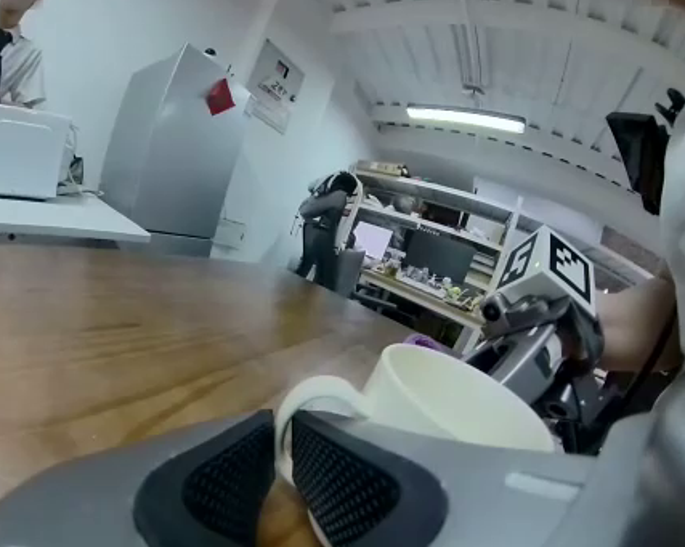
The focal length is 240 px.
I'd like the distance from the camera to the spot at <223, 313>. In inches, please.
Answer:
11.4in.
What's the range from the camera to the fridge at <162, 138>? In inches, please.
Answer:
31.5in.
Identify whichever of the spot at <416, 198> and the spot at <124, 191> lies farther from the camera.
Answer:
The spot at <416, 198>.
Depth to the spot at <111, 311>, please. In inches, please.
Answer:
6.9in.
Distance from camera to the spot at <201, 121> minus distance to the spot at <77, 390>: what is it? In inches, please.
Answer:
34.0in.
What's the depth of the spot at <159, 194> in this frame? In inches, please.
Answer:
35.0in.
